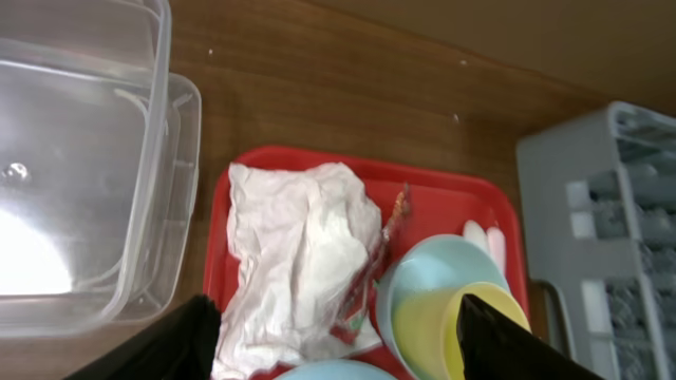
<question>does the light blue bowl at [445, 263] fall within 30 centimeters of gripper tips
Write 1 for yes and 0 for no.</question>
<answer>1</answer>
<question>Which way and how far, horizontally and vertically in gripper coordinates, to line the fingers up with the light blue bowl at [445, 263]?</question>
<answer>9.6 centimeters right; 12.1 centimeters down</answer>
